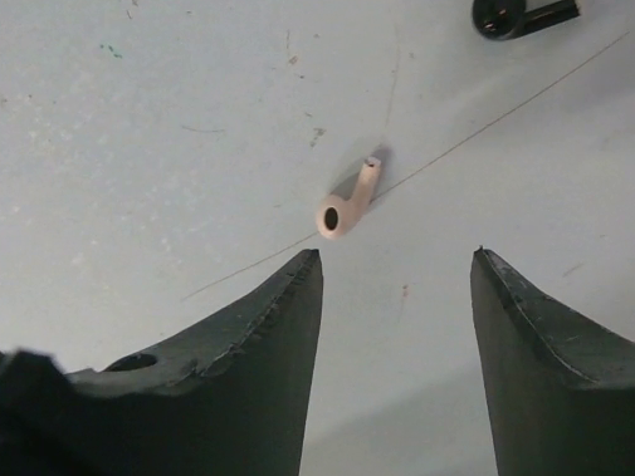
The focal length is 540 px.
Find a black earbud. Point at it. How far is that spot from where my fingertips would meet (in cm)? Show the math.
Where the fingertips would meet: at (396, 259), depth ≈ 14.9 cm
Black earbud: at (502, 19), depth ≈ 15.2 cm
Forward = object depth − fingertip depth = 15.2 − 14.9 = 0.3 cm
Right of the fingertips ≈ 3.0 cm
Down from the fingertips ≈ -6.7 cm
Straight-line distance = √(forward² + right² + down²) = √(0.3² + 3.0² + (-6.7)²) = 7.3 cm
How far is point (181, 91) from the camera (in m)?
0.176
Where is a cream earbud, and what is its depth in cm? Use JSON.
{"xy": [340, 212], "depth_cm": 19.3}
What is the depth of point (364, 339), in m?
0.225
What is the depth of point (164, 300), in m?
0.220
